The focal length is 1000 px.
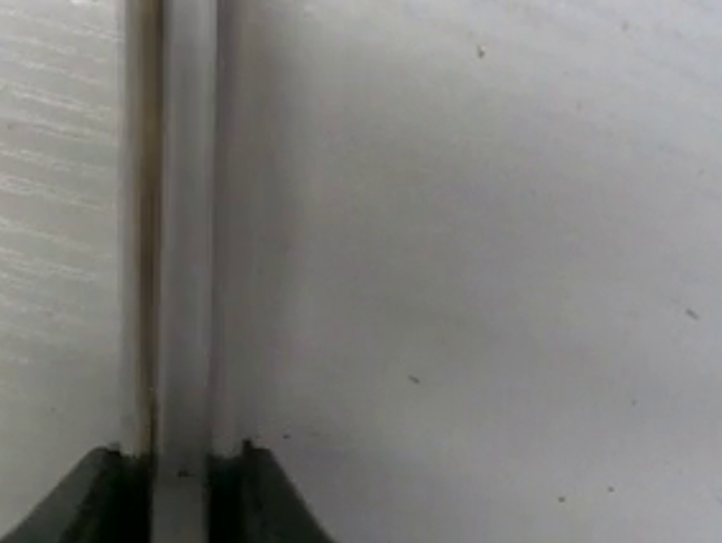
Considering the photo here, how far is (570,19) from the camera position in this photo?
13.5cm

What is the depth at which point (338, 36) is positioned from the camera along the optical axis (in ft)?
0.43

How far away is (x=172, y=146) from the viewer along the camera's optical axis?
0.436 feet

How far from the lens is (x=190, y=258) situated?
137 mm

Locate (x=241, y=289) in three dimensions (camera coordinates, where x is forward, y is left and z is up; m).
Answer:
(0.139, 0.017, -0.003)

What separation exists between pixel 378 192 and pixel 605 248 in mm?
32

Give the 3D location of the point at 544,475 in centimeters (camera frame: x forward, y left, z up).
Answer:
(15.2, -2.7, -3.1)

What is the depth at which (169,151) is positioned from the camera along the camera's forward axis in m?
0.13

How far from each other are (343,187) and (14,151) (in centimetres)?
4.4

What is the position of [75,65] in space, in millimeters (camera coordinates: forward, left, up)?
(129, 37, 27)

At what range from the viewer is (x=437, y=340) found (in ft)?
0.47

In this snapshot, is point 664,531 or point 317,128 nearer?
point 317,128

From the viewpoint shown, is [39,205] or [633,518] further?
[633,518]

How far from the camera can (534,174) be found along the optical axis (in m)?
0.14

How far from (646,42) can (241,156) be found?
5.4cm

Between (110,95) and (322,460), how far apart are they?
0.06m

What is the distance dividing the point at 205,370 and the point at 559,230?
53 mm

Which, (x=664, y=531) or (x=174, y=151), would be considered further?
(x=664, y=531)

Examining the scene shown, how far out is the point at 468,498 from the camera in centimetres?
15.2

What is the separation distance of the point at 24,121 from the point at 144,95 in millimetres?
16

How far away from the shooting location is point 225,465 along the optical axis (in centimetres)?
14.5
